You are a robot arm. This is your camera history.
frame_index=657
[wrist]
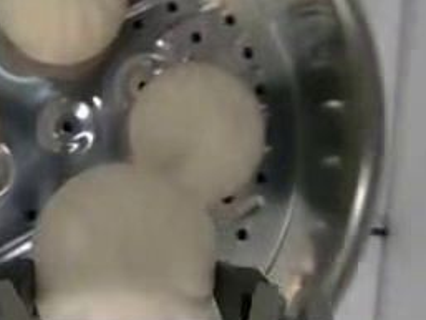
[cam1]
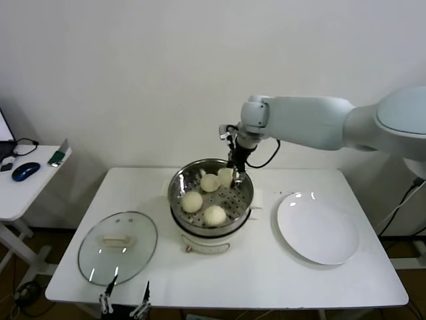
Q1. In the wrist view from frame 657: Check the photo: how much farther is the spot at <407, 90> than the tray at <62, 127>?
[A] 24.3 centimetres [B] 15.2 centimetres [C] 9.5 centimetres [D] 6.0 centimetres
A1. [A]

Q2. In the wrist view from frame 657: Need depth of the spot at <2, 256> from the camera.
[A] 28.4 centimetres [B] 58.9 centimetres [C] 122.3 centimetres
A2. [A]

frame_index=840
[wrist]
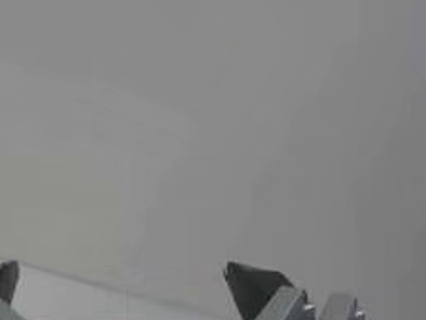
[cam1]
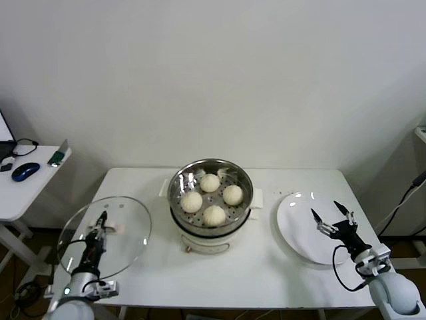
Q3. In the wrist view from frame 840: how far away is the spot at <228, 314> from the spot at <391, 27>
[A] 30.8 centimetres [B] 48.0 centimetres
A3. [A]

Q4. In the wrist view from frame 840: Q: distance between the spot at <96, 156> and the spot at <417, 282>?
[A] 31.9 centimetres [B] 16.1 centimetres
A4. [A]

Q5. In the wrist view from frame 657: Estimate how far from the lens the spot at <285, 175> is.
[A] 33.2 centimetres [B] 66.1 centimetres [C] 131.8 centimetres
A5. [A]

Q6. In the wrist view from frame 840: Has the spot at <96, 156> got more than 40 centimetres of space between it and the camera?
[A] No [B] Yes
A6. [B]

